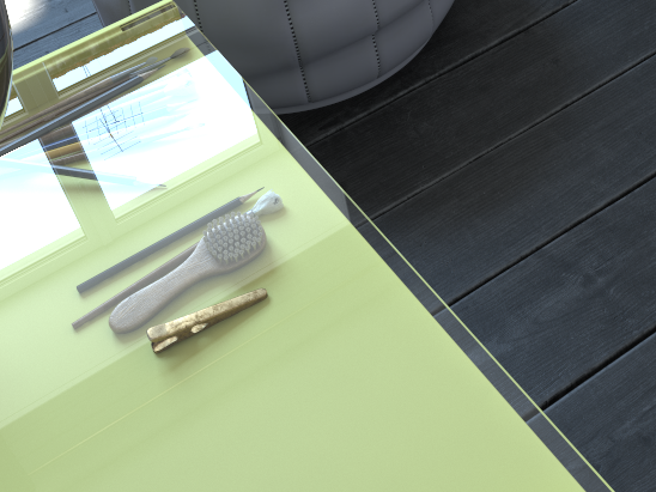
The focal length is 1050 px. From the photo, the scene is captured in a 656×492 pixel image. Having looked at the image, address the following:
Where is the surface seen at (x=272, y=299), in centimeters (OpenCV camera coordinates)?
(-55, 52, 1080)

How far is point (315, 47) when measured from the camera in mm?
1404

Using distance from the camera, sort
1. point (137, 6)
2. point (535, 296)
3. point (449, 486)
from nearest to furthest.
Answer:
point (535, 296) → point (137, 6) → point (449, 486)

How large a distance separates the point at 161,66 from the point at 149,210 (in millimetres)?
1464

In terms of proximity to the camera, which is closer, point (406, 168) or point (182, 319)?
point (406, 168)

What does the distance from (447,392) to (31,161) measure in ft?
15.5

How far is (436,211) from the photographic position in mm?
1399

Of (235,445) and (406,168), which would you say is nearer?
(406,168)

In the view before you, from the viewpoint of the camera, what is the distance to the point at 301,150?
1051 centimetres

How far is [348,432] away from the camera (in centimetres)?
1066

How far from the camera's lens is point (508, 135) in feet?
4.81

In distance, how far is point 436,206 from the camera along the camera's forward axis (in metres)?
1.40

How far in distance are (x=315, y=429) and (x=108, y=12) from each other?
31.1ft

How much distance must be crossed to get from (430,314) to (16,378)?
163 inches

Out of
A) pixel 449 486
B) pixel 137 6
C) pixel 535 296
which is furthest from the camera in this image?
pixel 449 486

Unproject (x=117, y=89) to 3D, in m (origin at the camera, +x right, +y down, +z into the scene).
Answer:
(-2.11, -1.57, 10.58)

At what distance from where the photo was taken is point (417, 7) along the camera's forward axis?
1486mm

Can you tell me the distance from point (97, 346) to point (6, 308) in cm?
98

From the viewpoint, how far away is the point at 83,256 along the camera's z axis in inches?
429

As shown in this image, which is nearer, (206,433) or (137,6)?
(137,6)

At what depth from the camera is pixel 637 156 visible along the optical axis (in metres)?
1.40

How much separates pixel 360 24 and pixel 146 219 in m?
9.63

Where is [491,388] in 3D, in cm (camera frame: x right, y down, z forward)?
(156, 134, 1030)
